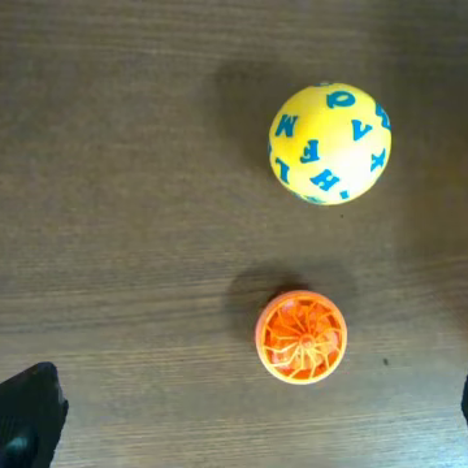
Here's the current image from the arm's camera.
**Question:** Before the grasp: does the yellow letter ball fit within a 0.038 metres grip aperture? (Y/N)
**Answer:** N

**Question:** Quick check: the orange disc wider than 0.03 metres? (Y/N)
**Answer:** Y

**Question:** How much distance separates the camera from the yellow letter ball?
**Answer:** approximately 0.205 metres

